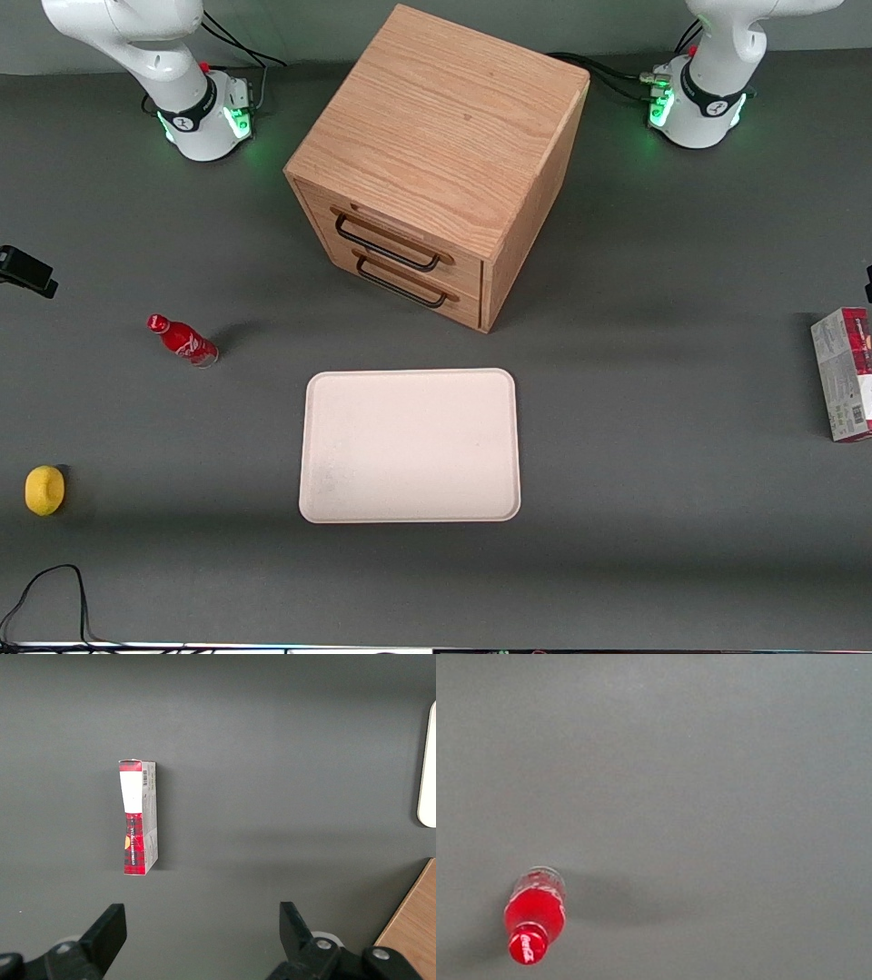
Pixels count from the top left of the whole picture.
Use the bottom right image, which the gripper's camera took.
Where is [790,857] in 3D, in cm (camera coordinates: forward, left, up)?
(60.3, -14.6, -4.5)

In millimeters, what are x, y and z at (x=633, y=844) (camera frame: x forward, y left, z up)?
(574, 23, -30)

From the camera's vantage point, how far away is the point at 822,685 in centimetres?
59.3

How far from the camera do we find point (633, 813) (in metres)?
0.57

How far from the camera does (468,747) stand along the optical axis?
1.769 ft

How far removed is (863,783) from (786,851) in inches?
4.23

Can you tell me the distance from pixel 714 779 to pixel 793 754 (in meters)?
0.09

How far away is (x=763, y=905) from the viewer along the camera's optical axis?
603 millimetres

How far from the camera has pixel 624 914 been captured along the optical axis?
1.898ft

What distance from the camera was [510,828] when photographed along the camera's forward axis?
0.55 m

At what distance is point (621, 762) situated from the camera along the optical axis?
0.57 metres

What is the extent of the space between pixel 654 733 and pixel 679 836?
11.1 centimetres

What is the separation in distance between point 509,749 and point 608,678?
0.12m

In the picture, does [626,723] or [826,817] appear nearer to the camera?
[626,723]

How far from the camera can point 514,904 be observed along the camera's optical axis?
43.9 cm

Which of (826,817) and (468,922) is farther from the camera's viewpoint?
(826,817)

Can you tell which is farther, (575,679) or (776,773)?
(776,773)
